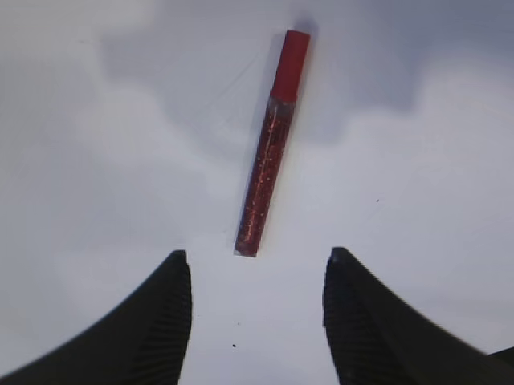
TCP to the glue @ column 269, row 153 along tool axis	9.5 centimetres
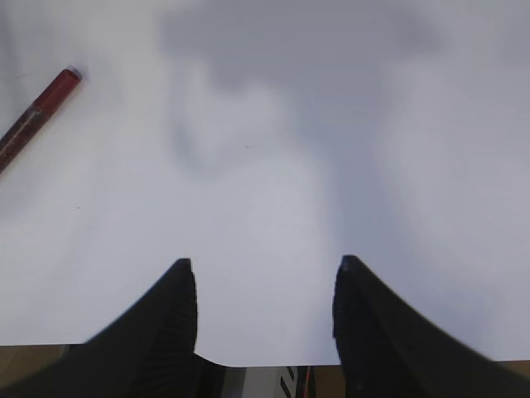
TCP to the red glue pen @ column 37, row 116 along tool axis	17.7 centimetres
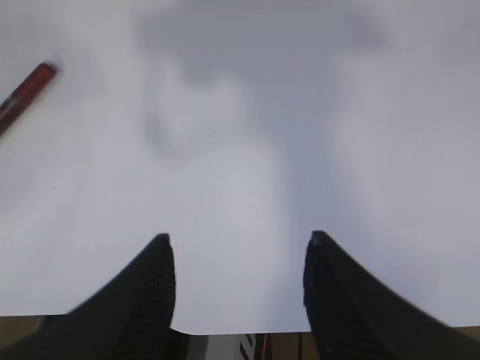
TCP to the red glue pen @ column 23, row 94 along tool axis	17.4 centimetres
